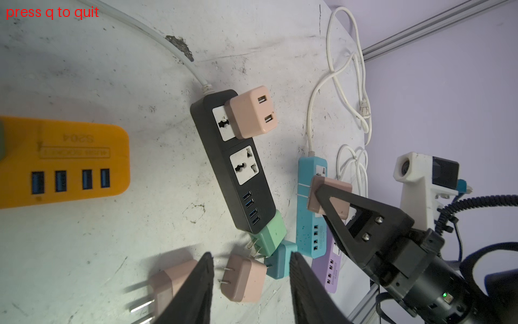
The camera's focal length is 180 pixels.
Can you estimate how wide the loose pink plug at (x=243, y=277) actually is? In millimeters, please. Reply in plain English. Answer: The width across the loose pink plug at (x=243, y=277) works out to 51 mm.
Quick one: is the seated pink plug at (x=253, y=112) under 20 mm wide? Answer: Nope.
